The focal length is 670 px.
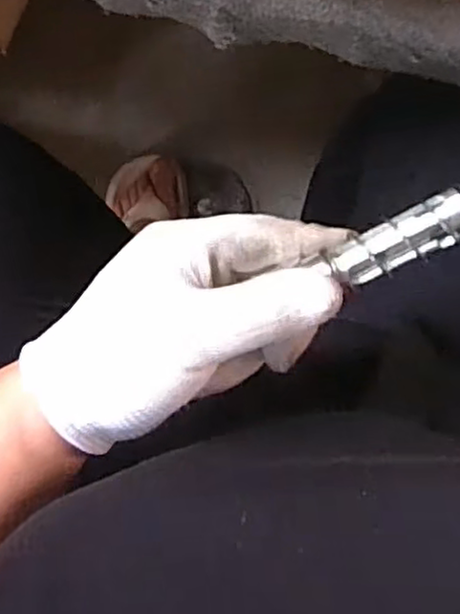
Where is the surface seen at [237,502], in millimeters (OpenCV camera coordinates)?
(0, 63, 253)

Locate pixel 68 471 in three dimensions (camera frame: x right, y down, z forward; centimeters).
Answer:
(-6.8, 6.4, 28.4)

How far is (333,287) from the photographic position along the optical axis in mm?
256

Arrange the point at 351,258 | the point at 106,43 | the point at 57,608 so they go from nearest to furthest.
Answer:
the point at 57,608 < the point at 351,258 < the point at 106,43

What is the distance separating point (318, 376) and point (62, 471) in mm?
151

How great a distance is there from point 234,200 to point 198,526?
0.702 m

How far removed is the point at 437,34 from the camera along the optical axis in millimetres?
322

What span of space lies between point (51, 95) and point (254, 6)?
0.626 meters

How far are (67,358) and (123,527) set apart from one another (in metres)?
0.064

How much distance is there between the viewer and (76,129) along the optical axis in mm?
889

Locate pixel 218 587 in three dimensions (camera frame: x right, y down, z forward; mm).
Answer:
(-6, 82, 230)

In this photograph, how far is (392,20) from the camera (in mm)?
318

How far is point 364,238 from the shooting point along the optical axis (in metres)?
0.264

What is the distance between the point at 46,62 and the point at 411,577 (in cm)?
78.4

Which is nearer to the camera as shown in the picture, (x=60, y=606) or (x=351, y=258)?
(x=60, y=606)

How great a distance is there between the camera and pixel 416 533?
0.245 meters

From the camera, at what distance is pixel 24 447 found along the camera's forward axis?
0.874ft

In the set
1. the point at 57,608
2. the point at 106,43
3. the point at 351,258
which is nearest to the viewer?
the point at 57,608

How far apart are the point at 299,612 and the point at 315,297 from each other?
0.317 ft

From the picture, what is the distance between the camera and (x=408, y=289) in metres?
0.461

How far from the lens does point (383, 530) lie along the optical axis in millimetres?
246

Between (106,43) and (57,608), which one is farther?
(106,43)
